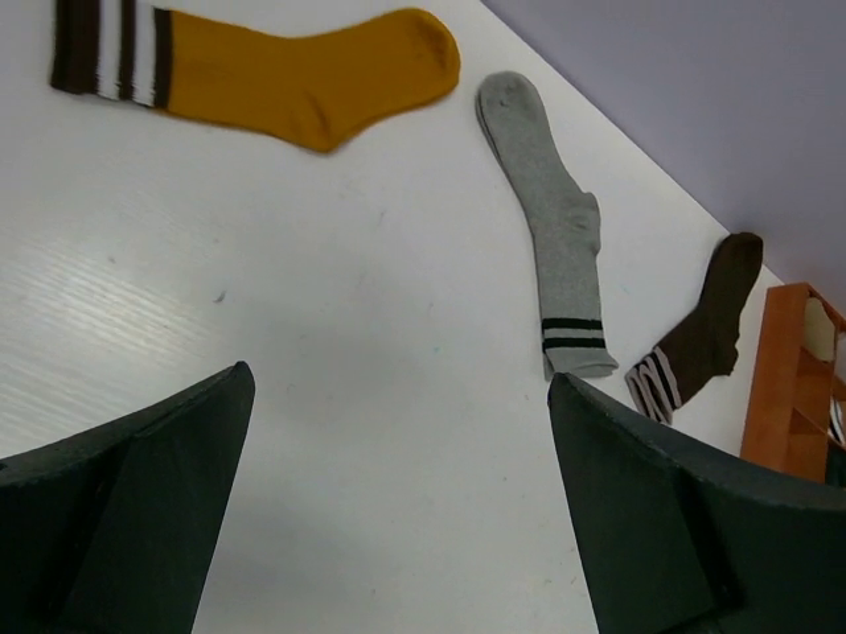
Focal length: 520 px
**If this photo were mirrored horizontally, would the mustard-yellow sock located at (306,86) appear to the right or left of the light grey striped sock located at (555,225)?
[1] right
[2] left**
[1]

**If I want to set a napkin beside the mustard-yellow sock located at (306,86) on the side facing the light grey striped sock located at (555,225), which side of the mustard-yellow sock located at (306,86) is that in the image, right or left?
[1] right
[2] left**
[1]

